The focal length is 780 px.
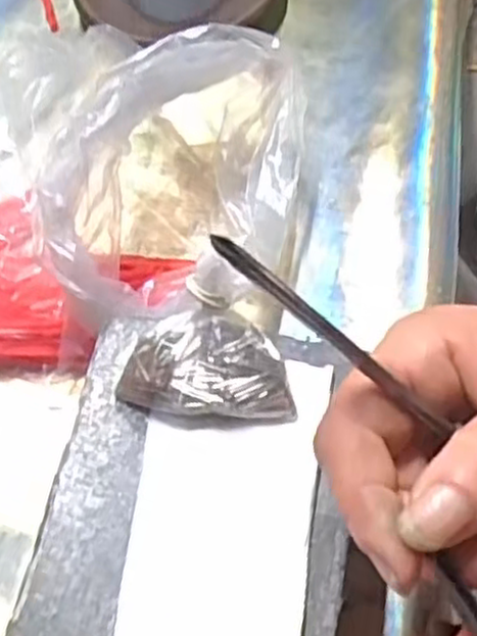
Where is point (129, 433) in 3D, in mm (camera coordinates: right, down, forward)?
(-37, 39, 259)

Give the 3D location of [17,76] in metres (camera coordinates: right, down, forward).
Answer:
(-0.099, -0.108, 0.356)

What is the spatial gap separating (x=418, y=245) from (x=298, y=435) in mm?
149

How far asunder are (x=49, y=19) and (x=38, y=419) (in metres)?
0.254

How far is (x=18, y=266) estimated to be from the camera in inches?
12.98

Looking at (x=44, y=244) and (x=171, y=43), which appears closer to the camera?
(x=44, y=244)

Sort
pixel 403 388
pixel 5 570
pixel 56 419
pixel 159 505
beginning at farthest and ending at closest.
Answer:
pixel 56 419
pixel 5 570
pixel 159 505
pixel 403 388

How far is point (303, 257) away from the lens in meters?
0.374

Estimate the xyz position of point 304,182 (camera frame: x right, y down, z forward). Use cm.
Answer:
(3.3, -6.7, 39.5)

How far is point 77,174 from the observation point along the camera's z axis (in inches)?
12.57

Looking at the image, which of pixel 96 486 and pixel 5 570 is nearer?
pixel 96 486

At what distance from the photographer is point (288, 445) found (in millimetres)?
255

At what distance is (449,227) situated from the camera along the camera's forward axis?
381 mm

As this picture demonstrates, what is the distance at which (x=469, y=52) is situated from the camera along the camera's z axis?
1239 millimetres

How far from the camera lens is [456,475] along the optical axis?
0.186 metres

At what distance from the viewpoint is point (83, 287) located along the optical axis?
11.75 inches

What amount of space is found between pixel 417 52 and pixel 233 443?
266 millimetres

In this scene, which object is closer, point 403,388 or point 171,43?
point 403,388

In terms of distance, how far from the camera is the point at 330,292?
1.196 ft

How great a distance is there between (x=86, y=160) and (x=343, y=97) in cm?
16.0

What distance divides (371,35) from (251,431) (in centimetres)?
26.7

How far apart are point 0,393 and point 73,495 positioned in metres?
0.102

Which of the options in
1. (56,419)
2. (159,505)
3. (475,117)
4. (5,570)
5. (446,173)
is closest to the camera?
(159,505)
